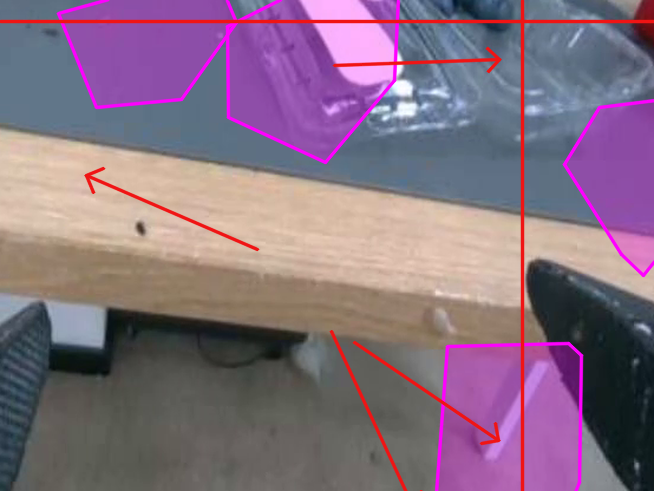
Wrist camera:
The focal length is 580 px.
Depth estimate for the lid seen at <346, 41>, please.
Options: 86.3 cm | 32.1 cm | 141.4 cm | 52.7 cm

32.1 cm

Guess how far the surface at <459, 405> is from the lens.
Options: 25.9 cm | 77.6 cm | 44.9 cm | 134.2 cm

134.2 cm

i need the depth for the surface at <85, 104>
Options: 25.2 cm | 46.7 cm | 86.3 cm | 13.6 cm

25.2 cm

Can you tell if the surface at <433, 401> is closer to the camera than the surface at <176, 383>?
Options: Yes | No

No

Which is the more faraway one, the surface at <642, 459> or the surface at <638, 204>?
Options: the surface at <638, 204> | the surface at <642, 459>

the surface at <638, 204>

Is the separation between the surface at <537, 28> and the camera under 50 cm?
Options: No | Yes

Yes

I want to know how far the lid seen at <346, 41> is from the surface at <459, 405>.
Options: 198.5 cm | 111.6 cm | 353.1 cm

111.6 cm

